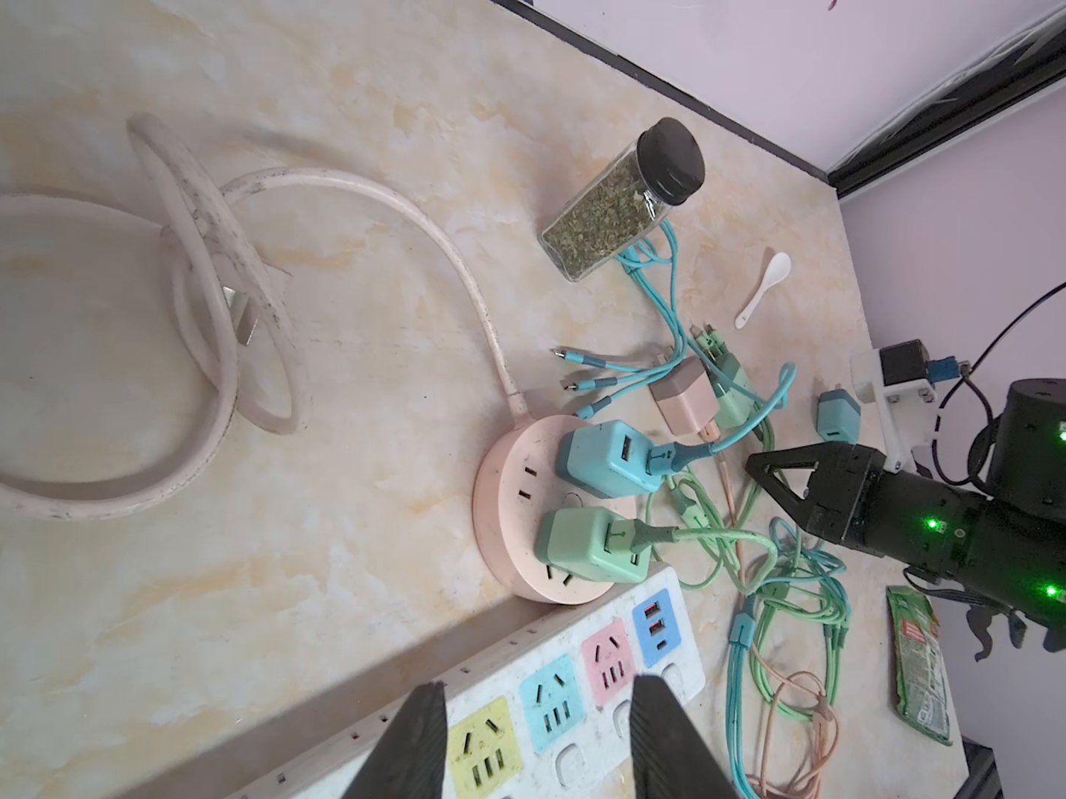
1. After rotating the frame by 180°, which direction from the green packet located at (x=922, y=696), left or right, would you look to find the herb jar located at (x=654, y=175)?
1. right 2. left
1.
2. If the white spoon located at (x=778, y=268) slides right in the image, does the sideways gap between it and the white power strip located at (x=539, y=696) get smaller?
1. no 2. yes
1.
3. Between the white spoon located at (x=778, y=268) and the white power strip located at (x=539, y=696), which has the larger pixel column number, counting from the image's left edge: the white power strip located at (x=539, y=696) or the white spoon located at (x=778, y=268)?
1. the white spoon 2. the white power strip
1.
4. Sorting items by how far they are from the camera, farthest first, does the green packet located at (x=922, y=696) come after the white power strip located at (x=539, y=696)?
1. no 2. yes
1.
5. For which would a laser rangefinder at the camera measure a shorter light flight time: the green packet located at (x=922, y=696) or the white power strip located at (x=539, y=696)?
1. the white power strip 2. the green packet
1.
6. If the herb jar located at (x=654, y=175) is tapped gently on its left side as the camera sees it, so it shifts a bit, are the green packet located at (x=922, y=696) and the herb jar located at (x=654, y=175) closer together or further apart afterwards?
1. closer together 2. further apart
1.
